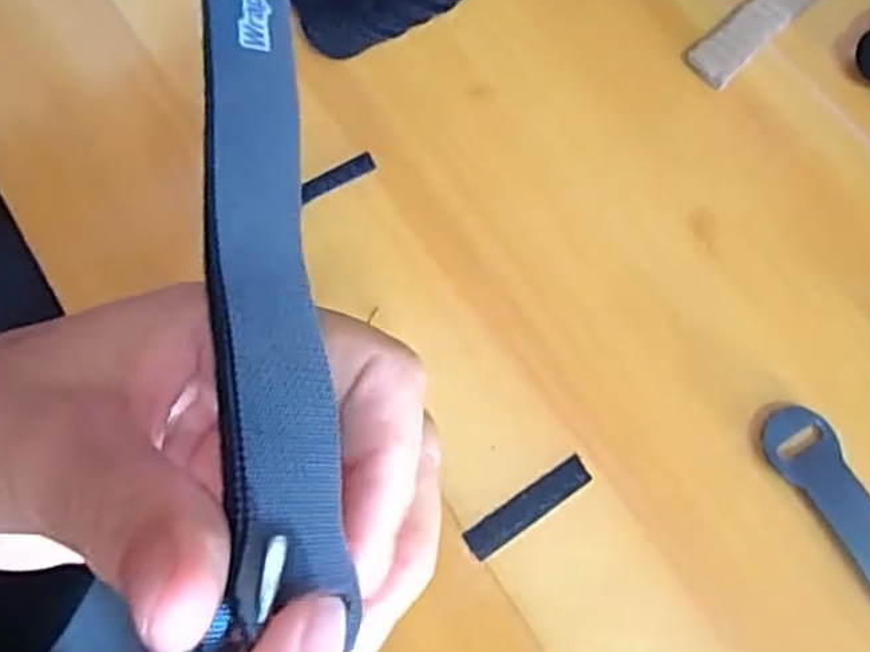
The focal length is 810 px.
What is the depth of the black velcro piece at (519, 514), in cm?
27.0
